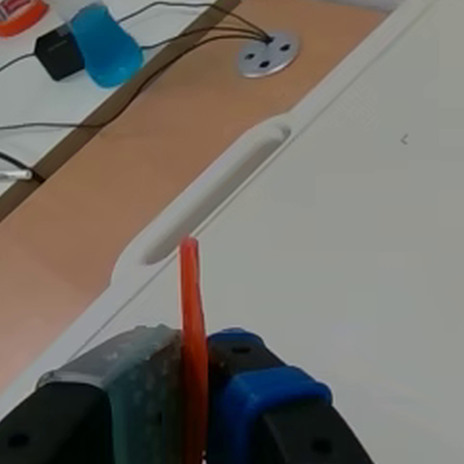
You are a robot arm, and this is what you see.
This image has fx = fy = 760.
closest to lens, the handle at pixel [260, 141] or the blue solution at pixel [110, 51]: handle
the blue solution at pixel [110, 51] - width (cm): 5.8
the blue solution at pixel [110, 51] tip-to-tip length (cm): 8.9
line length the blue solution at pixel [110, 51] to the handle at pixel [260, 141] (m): 0.550
